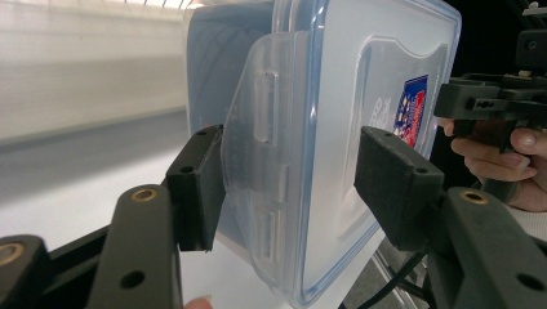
Question: Could you estimate how far the spot at pixel (394, 67) is from the camera? Measure in centimeters. Leave out the unit.
Answer: 16.3

Question: What's the depth of the spot at pixel (319, 195) in this frame? Measure in centimeters. Leave out the unit.
Answer: 10.9

Question: Camera distance of the spot at pixel (188, 45)? Measure in centimeters. Leave out the unit.
Answer: 13.3

Question: hey which is further back, the spot at pixel (376, 89) or the spot at pixel (25, 164)
Answer: spot at pixel (25, 164)

